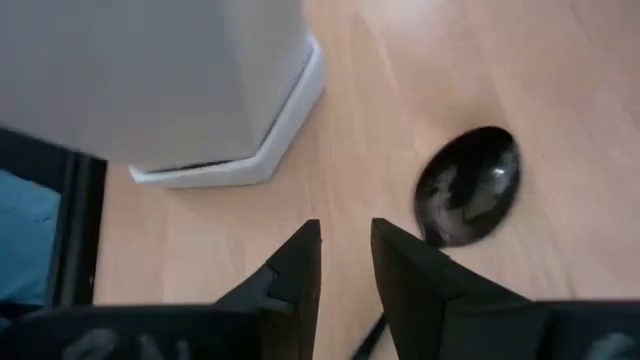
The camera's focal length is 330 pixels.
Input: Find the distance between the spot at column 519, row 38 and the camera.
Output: 16.7 cm
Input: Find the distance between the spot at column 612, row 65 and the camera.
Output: 15.2 cm
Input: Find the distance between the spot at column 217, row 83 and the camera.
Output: 11.2 cm
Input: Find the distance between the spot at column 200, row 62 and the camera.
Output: 10.2 cm
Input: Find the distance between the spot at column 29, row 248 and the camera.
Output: 18.1 cm
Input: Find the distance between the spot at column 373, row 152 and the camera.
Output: 16.4 cm
